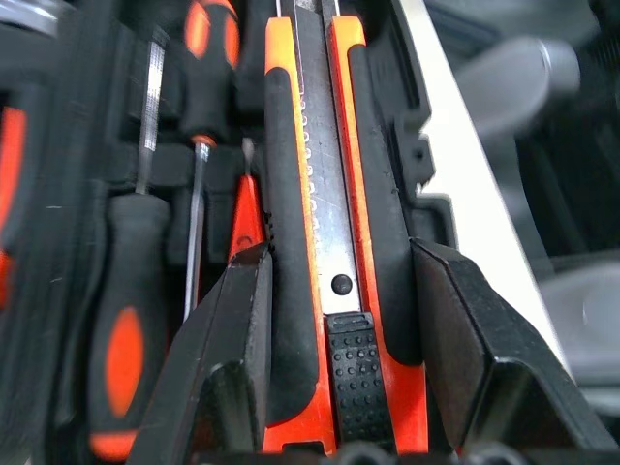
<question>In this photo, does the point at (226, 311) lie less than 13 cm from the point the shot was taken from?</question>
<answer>yes</answer>
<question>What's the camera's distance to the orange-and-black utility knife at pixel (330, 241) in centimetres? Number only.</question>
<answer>10.9</answer>
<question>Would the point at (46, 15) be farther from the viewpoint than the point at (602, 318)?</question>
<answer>no</answer>
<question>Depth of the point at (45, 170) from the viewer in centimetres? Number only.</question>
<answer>14.2</answer>
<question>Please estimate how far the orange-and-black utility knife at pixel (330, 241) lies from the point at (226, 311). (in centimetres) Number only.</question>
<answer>4.6</answer>
